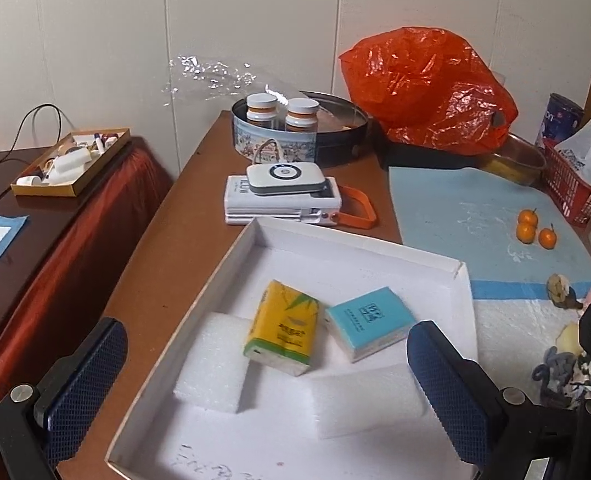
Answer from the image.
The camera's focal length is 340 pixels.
the point at (535,282) to the blue tissue pack at pixel (369,322) dist = 28.7 centimeters
the yellow tissue pack at pixel (282,327) camera distance = 27.7 centimeters
depth at the shallow white box at pixel (462,283) = 33.4 centimeters
depth at the orange plastic bag at pixel (429,94) = 50.5 centimeters
the blue tissue pack at pixel (369,322) depth from viewpoint = 29.4 centimeters
